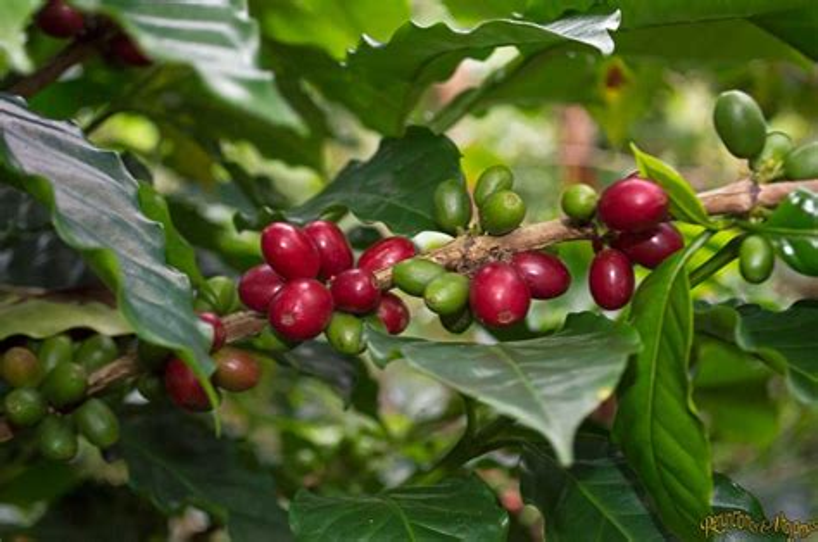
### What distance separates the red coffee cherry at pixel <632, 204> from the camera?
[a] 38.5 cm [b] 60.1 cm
a

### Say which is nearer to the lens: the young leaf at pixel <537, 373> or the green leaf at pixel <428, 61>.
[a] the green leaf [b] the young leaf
b

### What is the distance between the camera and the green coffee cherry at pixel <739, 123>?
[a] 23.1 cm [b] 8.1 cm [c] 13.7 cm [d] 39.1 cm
d

